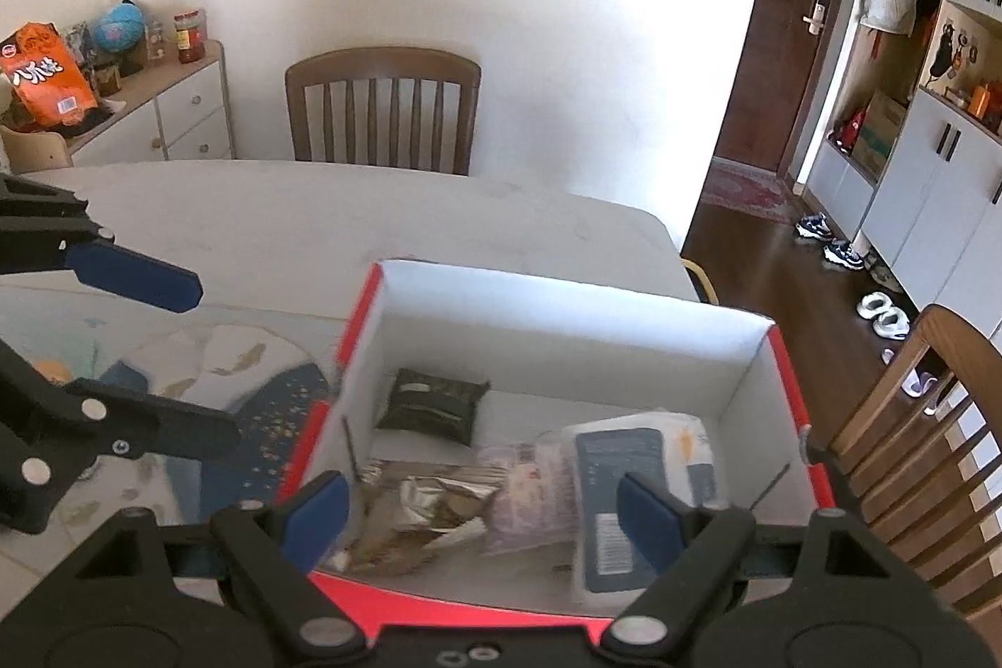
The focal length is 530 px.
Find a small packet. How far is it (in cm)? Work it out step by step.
Location: (427, 404)
Opposite edges: (389, 396), (476, 413)
Span in the image = √((476 - 389)² + (413 - 396)²) = 89 px
Physical span ≈ 6.3 cm
Depth = focal length × physical span / span in the image = 530 × 6.3 / 89 = 37.5 cm
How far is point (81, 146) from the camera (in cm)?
68.9
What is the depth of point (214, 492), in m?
0.322
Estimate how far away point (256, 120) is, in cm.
120.7
